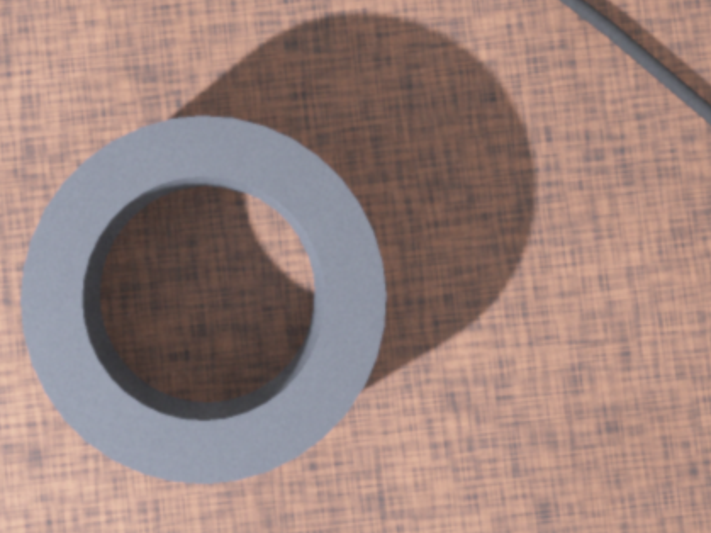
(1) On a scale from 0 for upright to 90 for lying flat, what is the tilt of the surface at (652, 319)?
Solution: Around 90 deg
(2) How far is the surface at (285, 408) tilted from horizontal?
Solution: Around 0 deg
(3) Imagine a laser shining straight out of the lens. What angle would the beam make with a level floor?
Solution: Around 84 deg
